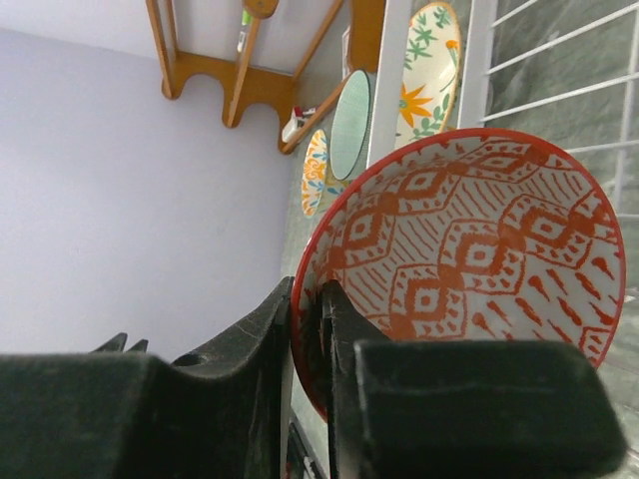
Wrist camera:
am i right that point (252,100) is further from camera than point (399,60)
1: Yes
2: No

1

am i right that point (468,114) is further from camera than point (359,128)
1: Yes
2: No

2

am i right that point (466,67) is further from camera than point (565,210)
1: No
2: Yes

2

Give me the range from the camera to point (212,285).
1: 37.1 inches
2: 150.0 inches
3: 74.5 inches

1

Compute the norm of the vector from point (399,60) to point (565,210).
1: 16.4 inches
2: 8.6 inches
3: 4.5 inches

3

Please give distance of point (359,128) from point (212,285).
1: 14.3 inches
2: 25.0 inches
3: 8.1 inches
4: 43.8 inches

2

